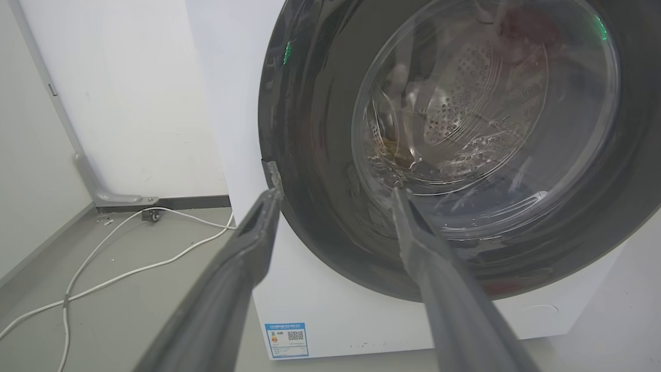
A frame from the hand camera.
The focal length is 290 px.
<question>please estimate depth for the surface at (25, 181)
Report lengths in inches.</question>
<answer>31.8</answer>
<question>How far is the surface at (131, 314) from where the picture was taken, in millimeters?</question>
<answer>735</answer>
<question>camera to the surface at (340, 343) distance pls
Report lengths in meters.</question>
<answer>0.549</answer>
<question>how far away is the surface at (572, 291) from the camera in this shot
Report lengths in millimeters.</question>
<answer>497</answer>
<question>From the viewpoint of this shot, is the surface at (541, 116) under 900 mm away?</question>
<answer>yep</answer>
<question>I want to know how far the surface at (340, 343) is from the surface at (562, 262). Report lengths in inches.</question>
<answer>15.7</answer>
